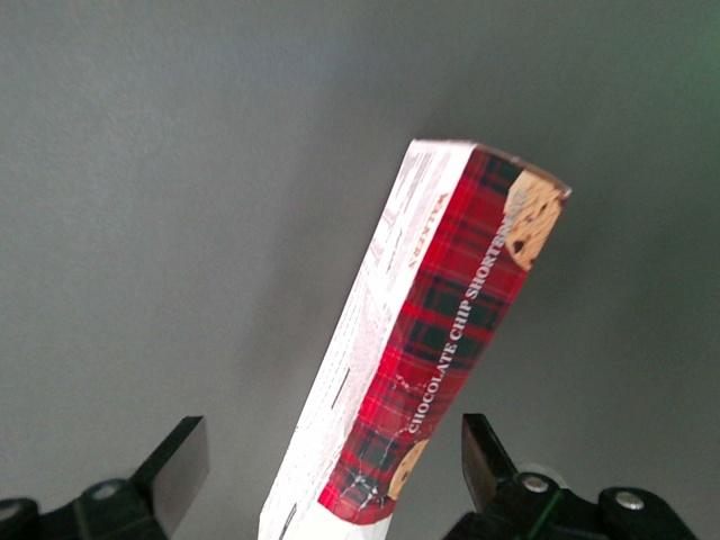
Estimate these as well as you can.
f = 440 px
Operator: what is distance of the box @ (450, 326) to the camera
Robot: 13.9 cm
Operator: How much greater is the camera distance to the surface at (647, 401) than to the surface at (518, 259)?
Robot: 17.5 cm
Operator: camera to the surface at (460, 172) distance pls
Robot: 13.2 cm
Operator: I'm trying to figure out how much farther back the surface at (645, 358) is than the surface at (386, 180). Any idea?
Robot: 7.5 cm
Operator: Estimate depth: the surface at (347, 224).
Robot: 22.5 cm
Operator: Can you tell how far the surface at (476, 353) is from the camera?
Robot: 14.4 cm
